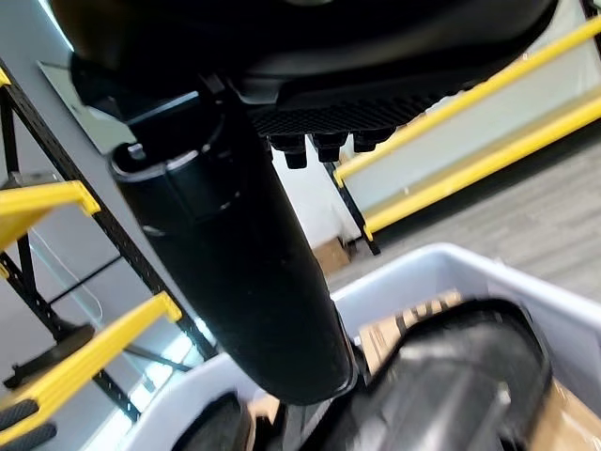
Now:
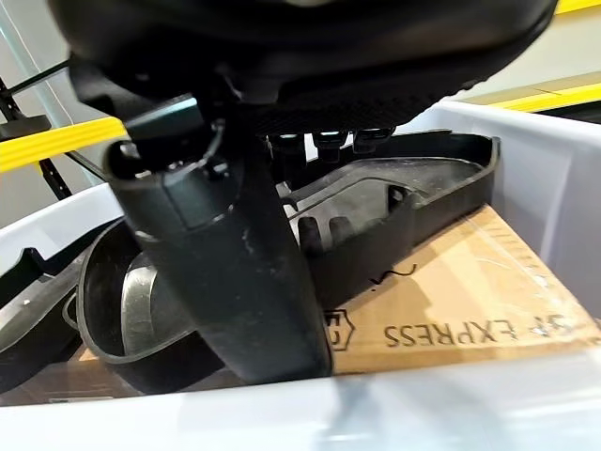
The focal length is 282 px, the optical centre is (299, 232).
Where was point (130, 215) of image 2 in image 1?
on the gripper
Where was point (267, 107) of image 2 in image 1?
on the gripper
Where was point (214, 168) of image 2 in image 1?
on the gripper
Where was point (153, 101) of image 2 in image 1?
on the gripper
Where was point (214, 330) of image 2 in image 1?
on the gripper
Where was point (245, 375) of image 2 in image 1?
on the gripper
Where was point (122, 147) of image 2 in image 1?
on the gripper
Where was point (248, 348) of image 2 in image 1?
on the gripper
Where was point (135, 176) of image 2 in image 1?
on the gripper
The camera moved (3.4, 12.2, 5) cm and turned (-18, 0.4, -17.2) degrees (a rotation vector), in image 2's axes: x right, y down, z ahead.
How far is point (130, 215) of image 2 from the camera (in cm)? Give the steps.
In image 1: it moves with the camera, so can't triangulate
Depth ≈ 5.5 cm
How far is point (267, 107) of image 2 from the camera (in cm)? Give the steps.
In image 1: it moves with the camera, so can't triangulate
Depth ≈ 6.0 cm
